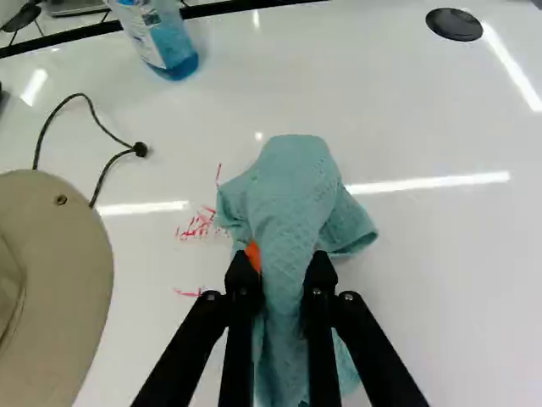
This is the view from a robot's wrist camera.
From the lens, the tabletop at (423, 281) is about 19 centimeters away.
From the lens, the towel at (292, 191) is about 13 centimeters away.
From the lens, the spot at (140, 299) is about 20 centimeters away.
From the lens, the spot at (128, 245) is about 22 centimeters away.
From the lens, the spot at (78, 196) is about 24 centimeters away.
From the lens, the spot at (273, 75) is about 29 centimeters away.
